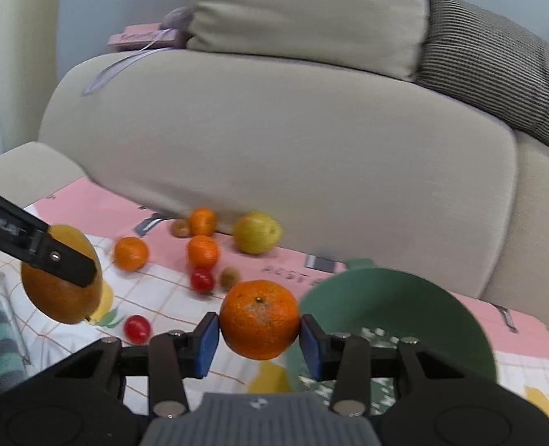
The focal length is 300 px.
Q1. What is the depth separation between the surface at (349, 367) and the surface at (362, 39), the farther of the two?
A1. by 301 millimeters

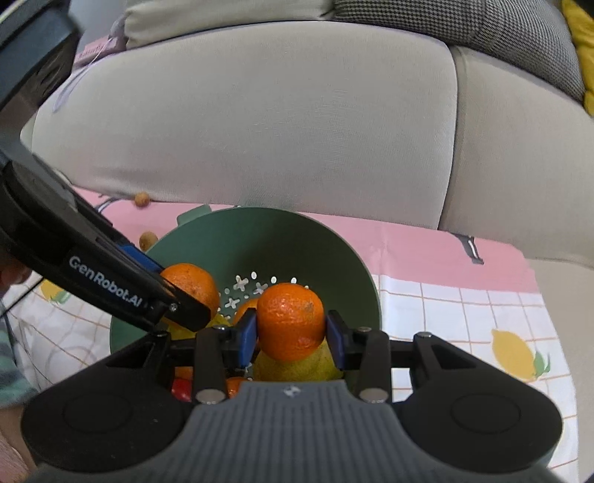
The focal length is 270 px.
Q2. What is the depth separation between the surface at (196, 236) and the surface at (336, 53), the farther of the two?
A2. by 68 millimeters

